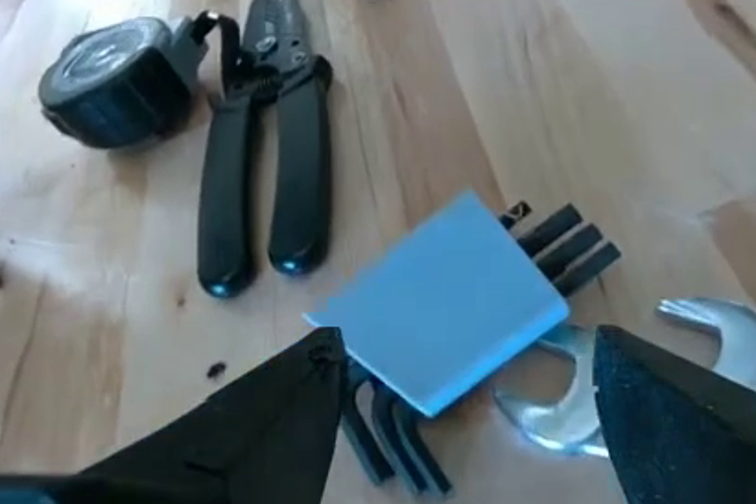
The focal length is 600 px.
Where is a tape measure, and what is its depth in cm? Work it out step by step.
Position in the image: (109, 78)
Endpoints: (40, 105), (198, 65)
Span in pixels = sqrt((198 - 40)^2 + (105 - 65)^2) = 163 px
Real span ≈ 6.3 cm
Depth = focal length * real span / span in pixels = 600 * 6.3 / 163 = 23.2 cm
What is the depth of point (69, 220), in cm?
24.6
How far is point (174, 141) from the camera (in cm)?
25.2
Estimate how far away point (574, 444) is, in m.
0.129
